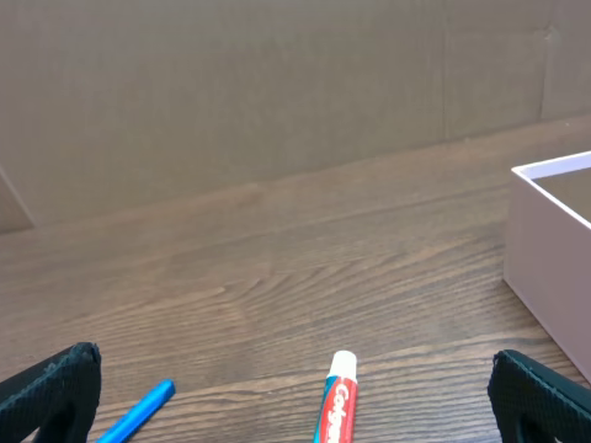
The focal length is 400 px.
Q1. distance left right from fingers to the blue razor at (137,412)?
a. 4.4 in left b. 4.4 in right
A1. a

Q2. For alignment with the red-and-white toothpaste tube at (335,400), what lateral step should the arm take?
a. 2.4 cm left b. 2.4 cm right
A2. b

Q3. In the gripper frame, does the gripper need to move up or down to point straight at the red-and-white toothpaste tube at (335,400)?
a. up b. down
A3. b

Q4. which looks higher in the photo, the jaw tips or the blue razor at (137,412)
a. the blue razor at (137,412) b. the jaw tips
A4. b

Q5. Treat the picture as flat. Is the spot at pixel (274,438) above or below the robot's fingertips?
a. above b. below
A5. b

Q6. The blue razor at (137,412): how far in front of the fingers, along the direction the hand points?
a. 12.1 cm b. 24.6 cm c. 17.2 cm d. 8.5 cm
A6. a

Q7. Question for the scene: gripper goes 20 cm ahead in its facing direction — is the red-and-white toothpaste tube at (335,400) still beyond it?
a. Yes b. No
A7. b

